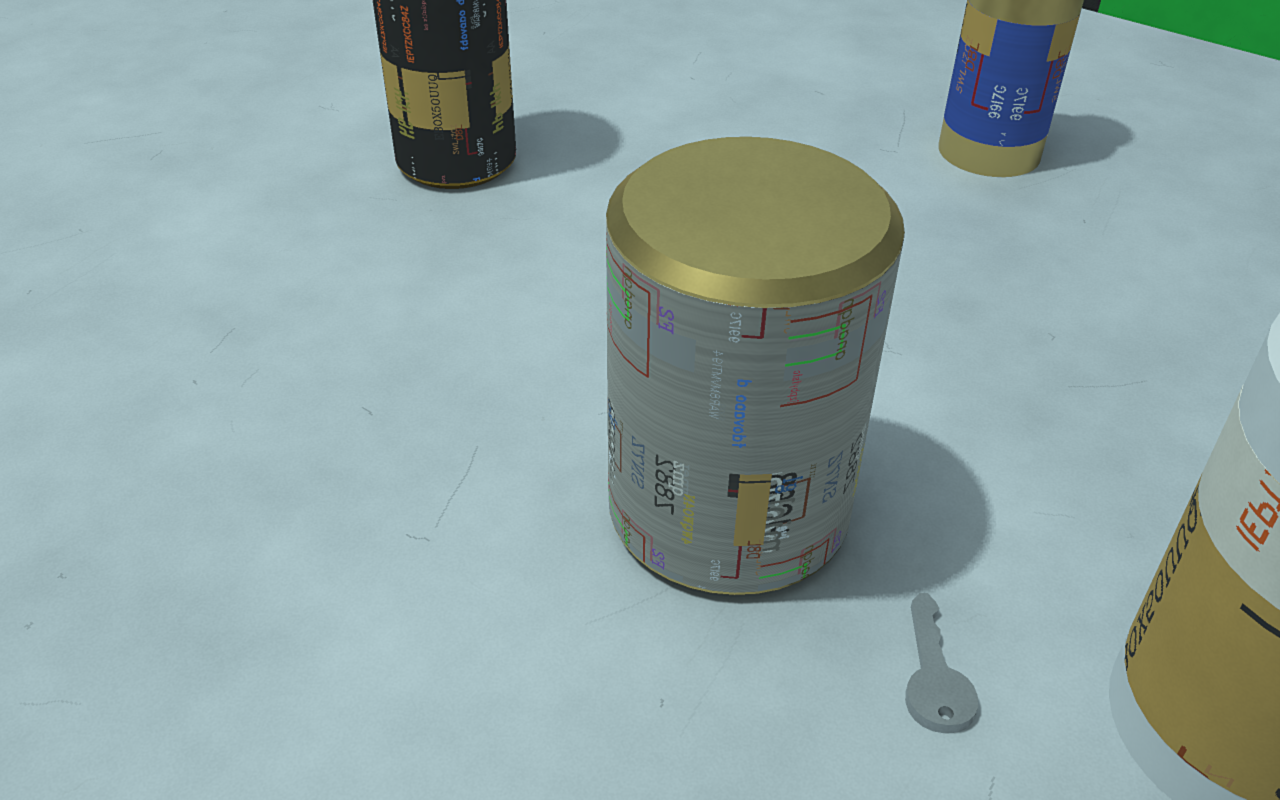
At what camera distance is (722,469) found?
0.297m

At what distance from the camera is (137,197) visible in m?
0.492

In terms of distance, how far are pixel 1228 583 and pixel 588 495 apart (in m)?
0.183

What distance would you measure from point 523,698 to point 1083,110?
1.360 ft

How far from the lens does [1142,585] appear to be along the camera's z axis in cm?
33.9

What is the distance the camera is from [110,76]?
1.890 feet

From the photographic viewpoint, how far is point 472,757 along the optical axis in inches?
11.58

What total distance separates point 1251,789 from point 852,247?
0.510 feet

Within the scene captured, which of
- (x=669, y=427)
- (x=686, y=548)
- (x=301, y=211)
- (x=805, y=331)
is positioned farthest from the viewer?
(x=301, y=211)

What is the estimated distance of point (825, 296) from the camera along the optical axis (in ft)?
0.867

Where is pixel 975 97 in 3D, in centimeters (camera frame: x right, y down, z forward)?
(14.3, -12.9, 49.5)

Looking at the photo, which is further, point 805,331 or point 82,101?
point 82,101

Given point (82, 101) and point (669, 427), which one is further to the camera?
point (82, 101)

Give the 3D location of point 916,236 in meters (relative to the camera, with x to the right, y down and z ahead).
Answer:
(0.113, -0.067, 0.476)

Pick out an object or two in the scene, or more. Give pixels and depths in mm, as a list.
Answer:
- key (937, 678): 309 mm

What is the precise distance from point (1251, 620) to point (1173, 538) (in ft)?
0.119

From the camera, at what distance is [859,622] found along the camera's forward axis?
32.8cm

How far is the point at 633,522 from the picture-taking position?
0.331 m
